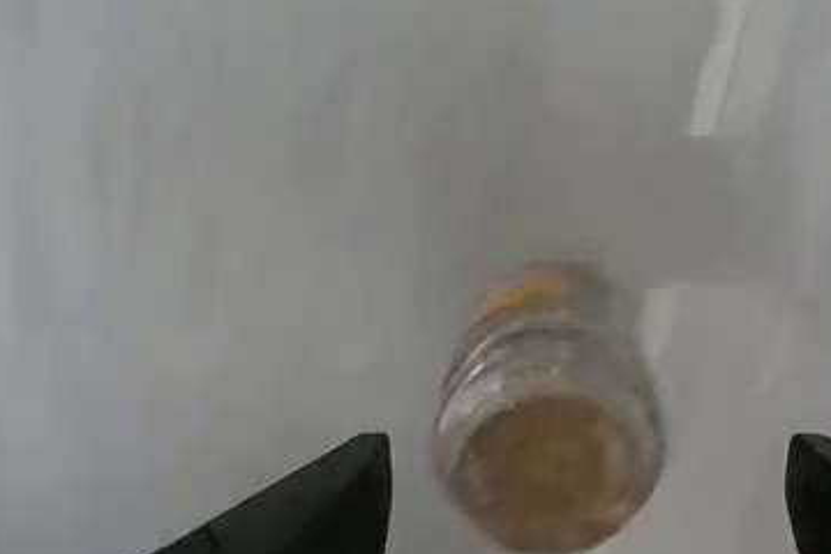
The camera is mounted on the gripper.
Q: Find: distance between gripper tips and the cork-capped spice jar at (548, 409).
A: 12 mm
